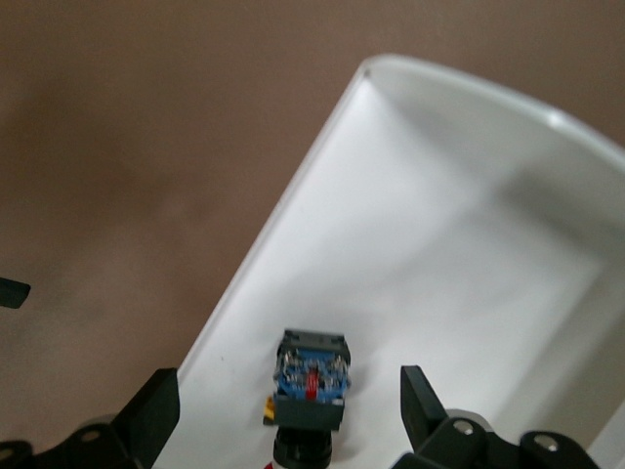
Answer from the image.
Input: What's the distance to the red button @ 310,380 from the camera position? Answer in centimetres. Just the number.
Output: 22.8
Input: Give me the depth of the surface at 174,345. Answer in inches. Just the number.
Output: 14.2
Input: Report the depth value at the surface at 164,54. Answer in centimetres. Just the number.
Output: 33.2
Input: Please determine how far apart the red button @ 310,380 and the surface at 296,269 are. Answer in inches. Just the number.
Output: 2.7
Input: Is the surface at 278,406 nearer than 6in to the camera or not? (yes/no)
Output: No
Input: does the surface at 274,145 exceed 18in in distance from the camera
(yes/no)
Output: No
